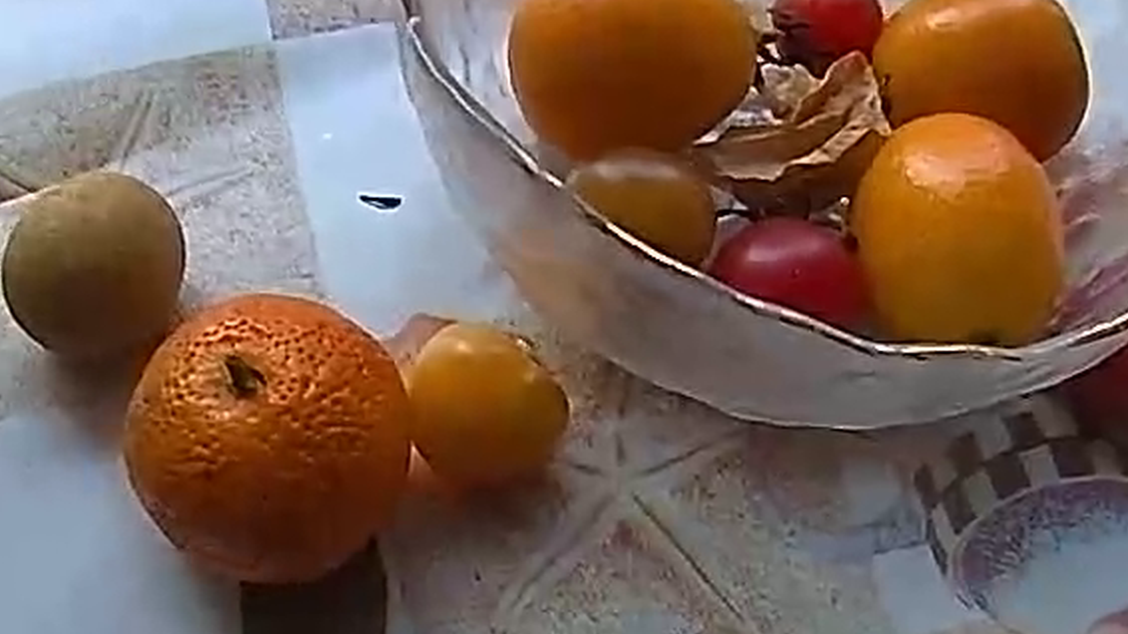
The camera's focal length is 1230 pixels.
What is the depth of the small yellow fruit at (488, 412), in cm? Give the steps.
Actual size: about 2.1 cm
Edge pixels: (488, 325), (488, 487)
Apparent size = 487 - 325 = 162 px
Distance from the camera = focal length * actual size / apparent size = 1230 * 2.1 / 162 = 15.9 cm
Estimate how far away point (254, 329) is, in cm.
14.7
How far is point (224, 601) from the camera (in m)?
0.16
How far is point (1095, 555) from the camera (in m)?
0.18
